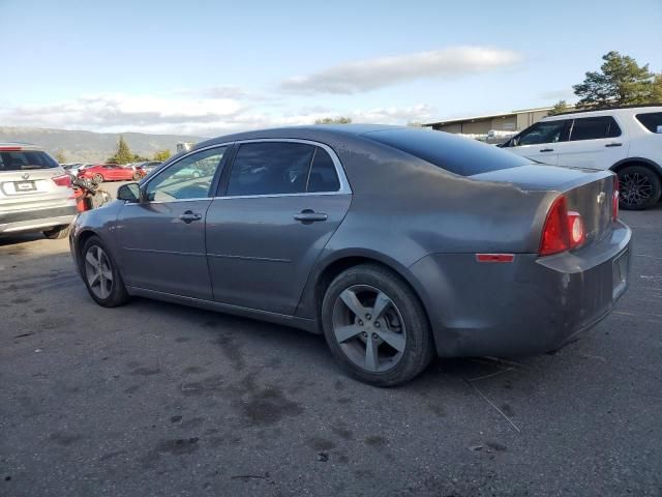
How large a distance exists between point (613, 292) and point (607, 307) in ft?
0.42

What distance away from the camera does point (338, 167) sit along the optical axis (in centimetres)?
332

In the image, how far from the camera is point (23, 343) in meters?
4.19

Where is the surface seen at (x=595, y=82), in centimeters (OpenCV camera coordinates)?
(3121, -1961, 6319)

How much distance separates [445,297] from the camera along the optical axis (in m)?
2.81

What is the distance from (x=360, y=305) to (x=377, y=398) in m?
0.53

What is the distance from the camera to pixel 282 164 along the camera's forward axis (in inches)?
143

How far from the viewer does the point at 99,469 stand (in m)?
2.46

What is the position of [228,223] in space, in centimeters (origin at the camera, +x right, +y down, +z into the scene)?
(-73, -18, 377)

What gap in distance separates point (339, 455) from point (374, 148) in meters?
1.74

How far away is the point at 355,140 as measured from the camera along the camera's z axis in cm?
333

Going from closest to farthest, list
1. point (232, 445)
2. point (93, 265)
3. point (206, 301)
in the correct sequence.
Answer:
1. point (232, 445)
2. point (206, 301)
3. point (93, 265)

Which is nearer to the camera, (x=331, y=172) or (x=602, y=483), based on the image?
(x=602, y=483)

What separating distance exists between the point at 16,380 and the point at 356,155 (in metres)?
2.64

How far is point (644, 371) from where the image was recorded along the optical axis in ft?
10.4

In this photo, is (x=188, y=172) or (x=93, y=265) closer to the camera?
(x=188, y=172)

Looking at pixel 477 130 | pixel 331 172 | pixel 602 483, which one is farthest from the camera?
pixel 477 130

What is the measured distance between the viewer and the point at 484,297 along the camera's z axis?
8.89ft

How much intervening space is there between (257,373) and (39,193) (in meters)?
6.54

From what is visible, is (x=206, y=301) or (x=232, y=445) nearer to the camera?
(x=232, y=445)

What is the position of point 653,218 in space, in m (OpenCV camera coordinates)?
(5.02, -0.46, 8.33)

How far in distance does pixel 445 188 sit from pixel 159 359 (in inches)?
90.1

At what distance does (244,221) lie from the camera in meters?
3.67
